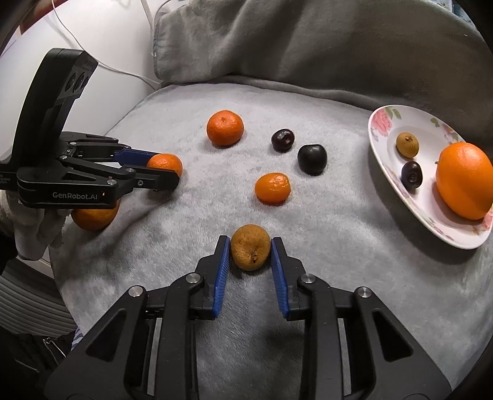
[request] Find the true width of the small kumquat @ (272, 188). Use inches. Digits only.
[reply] 1.1
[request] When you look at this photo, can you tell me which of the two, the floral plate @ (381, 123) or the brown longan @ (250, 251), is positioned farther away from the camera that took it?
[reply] floral plate
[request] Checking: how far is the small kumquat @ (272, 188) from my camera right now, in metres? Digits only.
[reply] 0.140
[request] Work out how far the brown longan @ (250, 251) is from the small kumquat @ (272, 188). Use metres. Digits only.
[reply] 0.052
